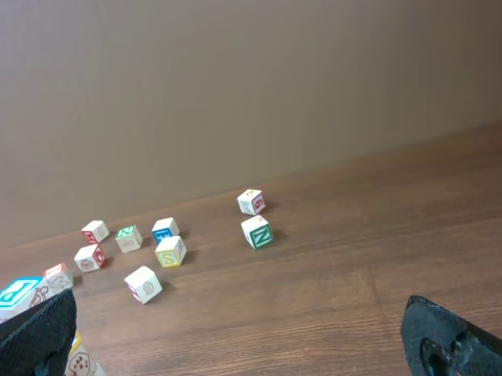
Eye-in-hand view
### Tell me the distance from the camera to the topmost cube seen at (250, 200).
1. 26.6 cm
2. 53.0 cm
2. 53.0 cm

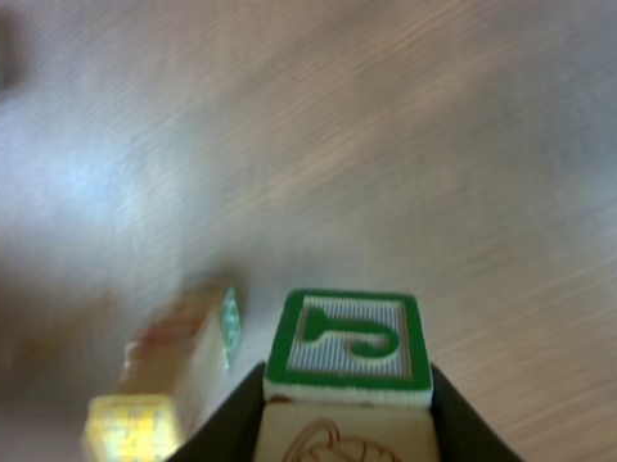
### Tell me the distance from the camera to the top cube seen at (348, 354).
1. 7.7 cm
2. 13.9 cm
1. 7.7 cm

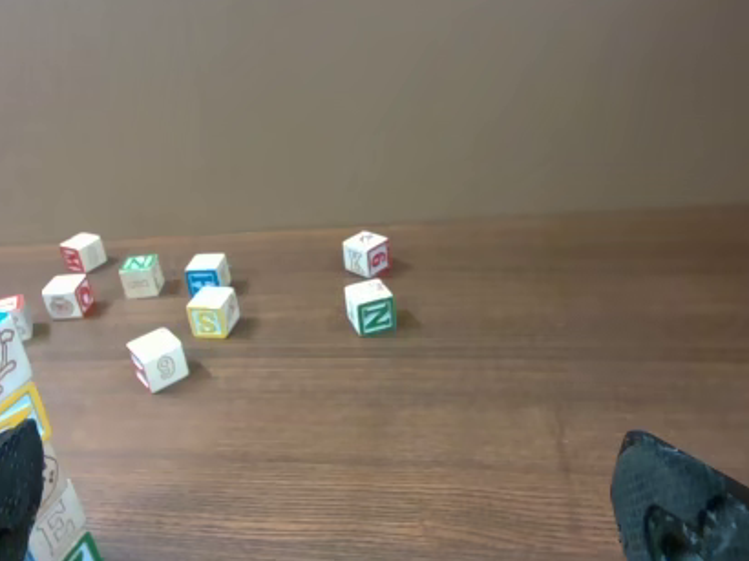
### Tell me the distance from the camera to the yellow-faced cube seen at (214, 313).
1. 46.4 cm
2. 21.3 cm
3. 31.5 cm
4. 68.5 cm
1. 46.4 cm

